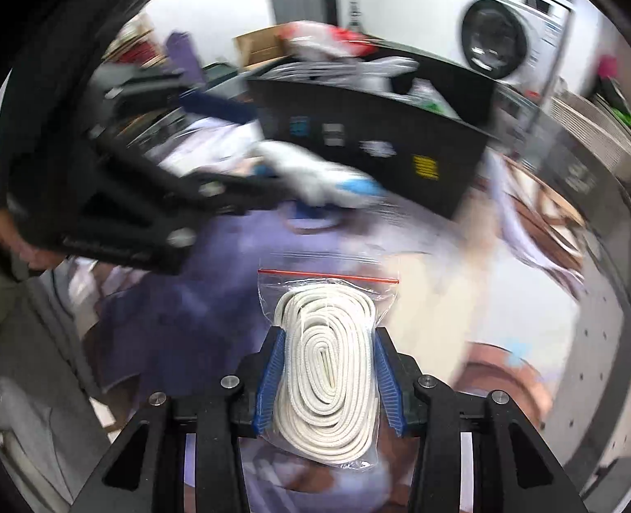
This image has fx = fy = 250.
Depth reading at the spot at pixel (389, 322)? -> 12.7 centimetres
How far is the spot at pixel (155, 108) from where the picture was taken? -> 10.8 centimetres
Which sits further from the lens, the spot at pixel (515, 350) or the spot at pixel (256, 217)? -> the spot at pixel (256, 217)
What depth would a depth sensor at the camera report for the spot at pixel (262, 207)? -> 12.5 centimetres
